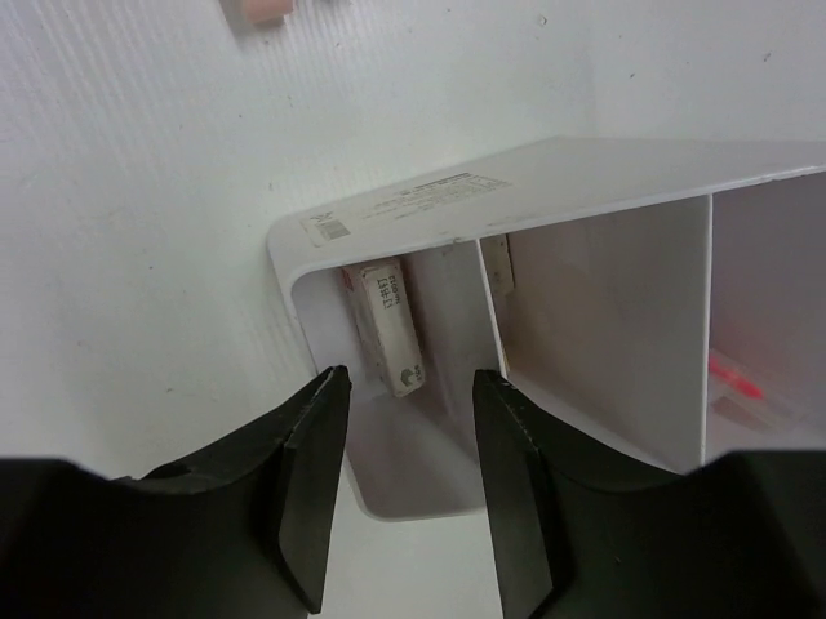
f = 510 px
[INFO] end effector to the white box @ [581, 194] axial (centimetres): 2.4
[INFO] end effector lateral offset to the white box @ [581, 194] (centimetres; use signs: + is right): 4.4
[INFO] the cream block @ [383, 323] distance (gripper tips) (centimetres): 4.3
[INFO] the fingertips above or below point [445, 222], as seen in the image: below
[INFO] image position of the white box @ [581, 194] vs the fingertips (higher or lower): higher
